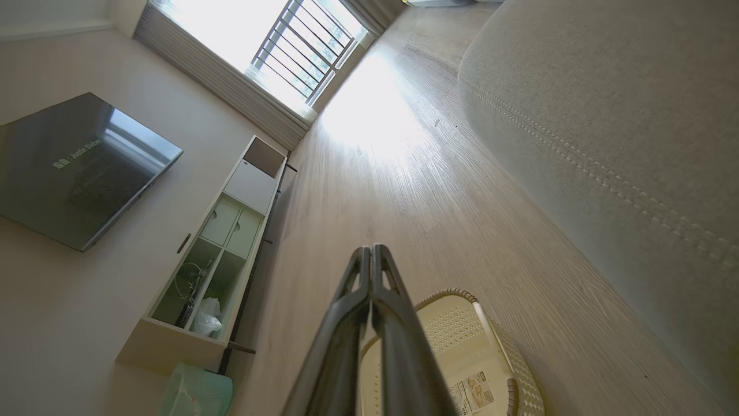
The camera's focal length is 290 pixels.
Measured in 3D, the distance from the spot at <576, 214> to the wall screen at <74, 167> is 7 feet.
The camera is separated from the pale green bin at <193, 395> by 4 feet.
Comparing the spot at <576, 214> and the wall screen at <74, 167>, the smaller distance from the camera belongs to the spot at <576, 214>.
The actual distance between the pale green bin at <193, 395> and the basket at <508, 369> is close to 4 feet.
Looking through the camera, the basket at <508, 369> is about 1 foot away.
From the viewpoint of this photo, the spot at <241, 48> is 10 feet away.
